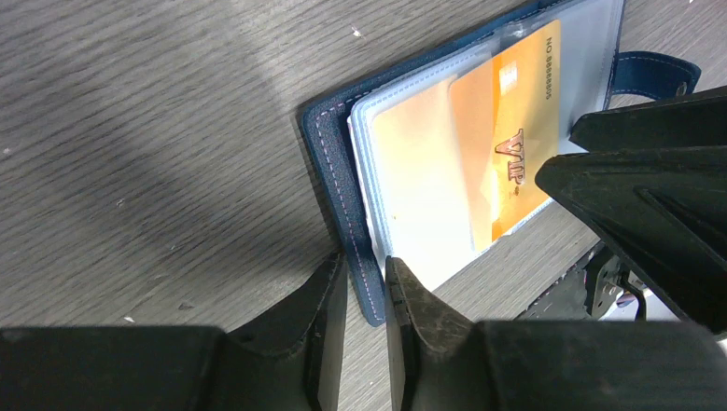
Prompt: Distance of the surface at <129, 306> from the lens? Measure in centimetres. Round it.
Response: about 11 cm

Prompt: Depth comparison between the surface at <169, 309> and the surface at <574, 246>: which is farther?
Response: the surface at <574, 246>

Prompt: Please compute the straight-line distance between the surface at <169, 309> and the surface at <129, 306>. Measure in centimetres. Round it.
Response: about 1 cm

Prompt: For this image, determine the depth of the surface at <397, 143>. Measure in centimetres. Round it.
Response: about 13 cm

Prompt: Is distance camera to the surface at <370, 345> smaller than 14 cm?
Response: nope

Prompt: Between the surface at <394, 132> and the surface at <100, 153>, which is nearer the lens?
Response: the surface at <100, 153>

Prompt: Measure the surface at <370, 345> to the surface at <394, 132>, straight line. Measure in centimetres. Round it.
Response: about 11 cm

